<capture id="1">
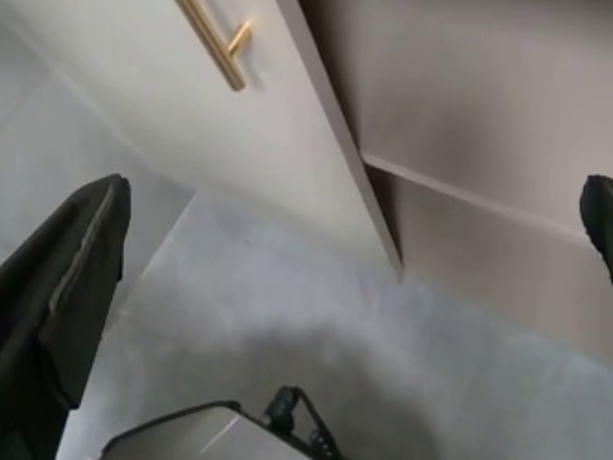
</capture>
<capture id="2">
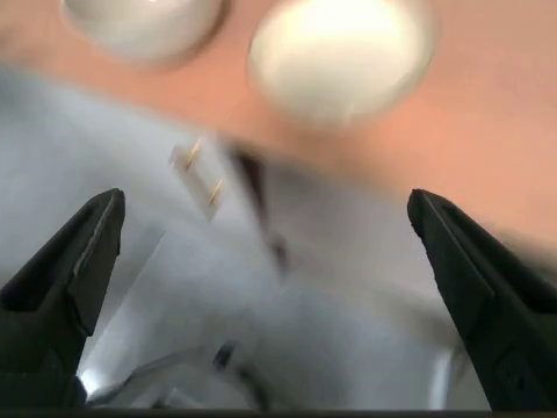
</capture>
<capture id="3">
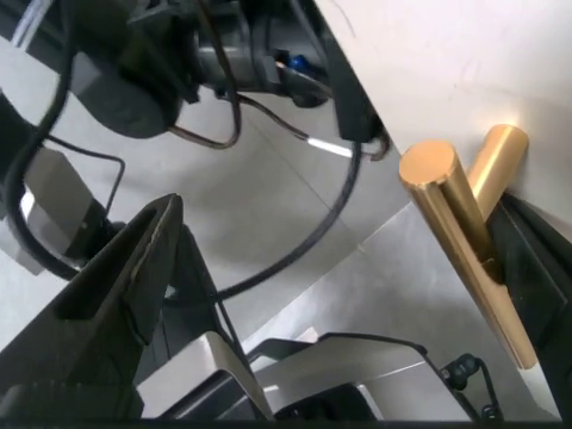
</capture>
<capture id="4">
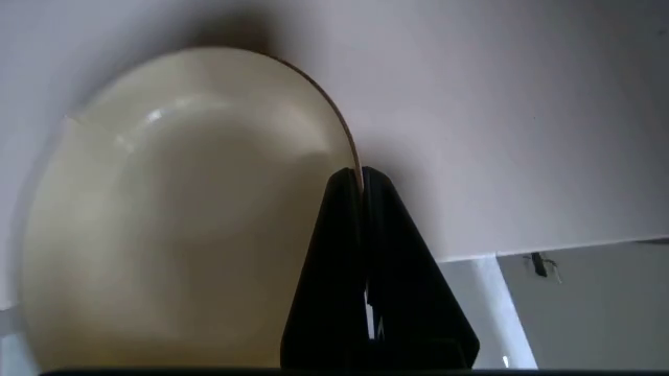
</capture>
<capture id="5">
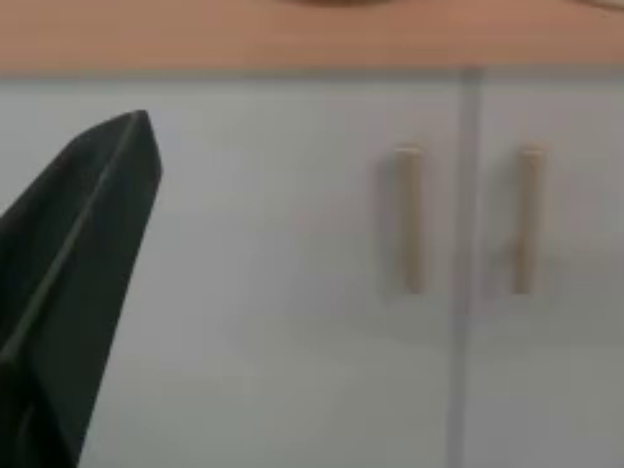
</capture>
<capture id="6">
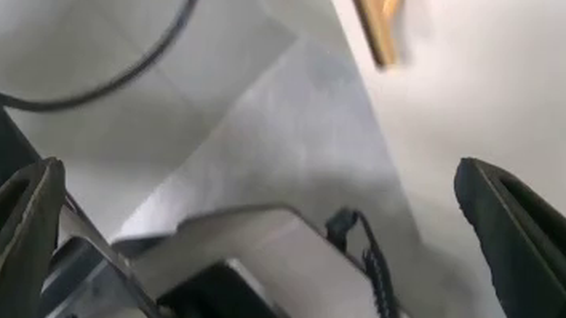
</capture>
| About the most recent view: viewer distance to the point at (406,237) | 0.808 metres |
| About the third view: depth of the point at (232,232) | 0.750 metres |
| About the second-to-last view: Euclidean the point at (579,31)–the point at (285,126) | 0.186 metres |
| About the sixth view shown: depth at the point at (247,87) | 0.958 metres |
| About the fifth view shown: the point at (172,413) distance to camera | 0.795 metres |
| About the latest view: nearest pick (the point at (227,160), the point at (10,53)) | the point at (10,53) |
